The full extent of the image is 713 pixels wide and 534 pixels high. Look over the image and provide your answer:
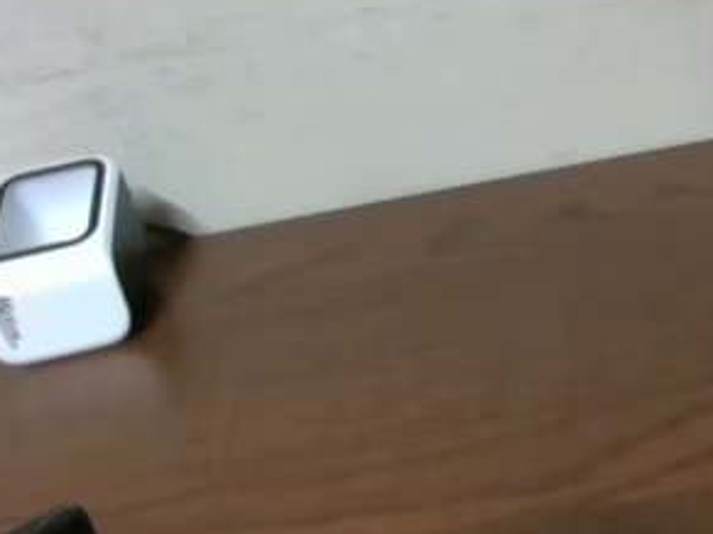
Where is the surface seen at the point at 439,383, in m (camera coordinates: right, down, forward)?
(0.043, 0.059, 0.403)

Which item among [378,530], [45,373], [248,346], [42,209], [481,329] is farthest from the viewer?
[42,209]

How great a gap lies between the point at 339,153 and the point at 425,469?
0.321 m

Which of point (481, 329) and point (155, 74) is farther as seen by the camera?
point (155, 74)

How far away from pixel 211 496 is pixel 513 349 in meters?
0.163

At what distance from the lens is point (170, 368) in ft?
1.591

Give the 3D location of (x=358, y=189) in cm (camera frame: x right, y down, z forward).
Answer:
(0.4, -6.0, 62.9)

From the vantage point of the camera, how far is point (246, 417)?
422mm

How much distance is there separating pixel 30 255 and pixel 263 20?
0.218 m

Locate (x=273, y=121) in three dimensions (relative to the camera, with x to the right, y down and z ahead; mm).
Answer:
(-58, -107, 607)

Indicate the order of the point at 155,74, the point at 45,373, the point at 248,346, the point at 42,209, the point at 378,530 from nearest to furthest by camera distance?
1. the point at 378,530
2. the point at 248,346
3. the point at 45,373
4. the point at 42,209
5. the point at 155,74

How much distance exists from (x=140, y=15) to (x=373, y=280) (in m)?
0.245

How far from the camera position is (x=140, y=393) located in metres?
0.468

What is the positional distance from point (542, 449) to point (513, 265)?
6.67 inches

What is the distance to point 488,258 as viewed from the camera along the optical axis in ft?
1.659

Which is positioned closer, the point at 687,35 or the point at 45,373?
the point at 45,373

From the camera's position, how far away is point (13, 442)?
0.459 meters

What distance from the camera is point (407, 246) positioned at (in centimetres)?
54.8

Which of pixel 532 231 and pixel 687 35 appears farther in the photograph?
pixel 687 35

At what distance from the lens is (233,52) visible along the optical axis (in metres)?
0.585

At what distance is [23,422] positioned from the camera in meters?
0.475

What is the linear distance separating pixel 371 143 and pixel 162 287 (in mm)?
183

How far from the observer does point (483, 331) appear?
0.433 m
